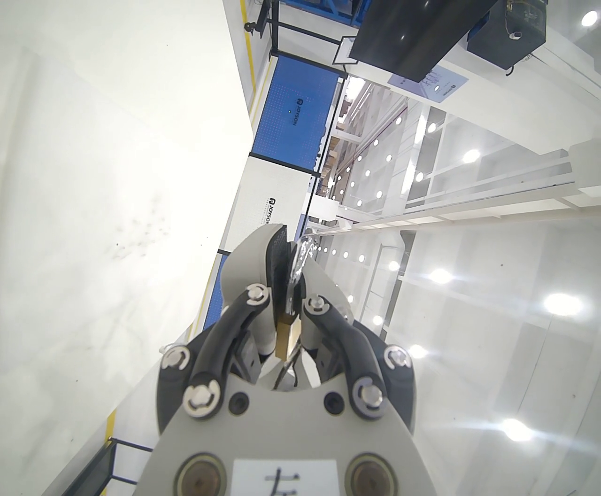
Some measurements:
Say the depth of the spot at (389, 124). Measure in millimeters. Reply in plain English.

The spot at (389, 124) has a depth from the camera of 8586 millimeters.

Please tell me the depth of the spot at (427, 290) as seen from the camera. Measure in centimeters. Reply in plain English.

From the lens, the spot at (427, 290) is about 709.5 centimeters away.

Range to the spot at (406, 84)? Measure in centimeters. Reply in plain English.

From where the picture was taken, the spot at (406, 84) is about 289.5 centimeters away.

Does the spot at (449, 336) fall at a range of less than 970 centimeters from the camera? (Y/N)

Y.

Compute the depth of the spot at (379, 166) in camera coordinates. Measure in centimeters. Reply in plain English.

The distance from the camera to the spot at (379, 166) is 906.8 centimeters.

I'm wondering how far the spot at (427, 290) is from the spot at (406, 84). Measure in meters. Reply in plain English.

A straight line from the spot at (406, 84) to the spot at (427, 290) would be 6.188 meters long.

